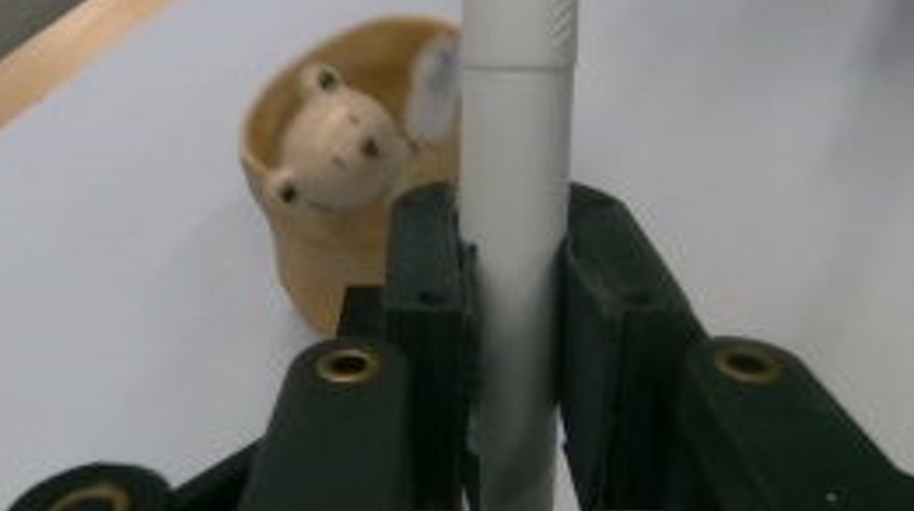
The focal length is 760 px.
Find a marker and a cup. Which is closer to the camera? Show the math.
Marker: pixel (513, 187), depth ≈ 8.8 cm
Cup: pixel (355, 194), depth ≈ 17.7 cm
Comparison: 8.8 < 17.7
Answer: marker
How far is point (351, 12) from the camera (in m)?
0.39
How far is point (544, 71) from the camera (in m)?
0.09
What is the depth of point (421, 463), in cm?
7.9
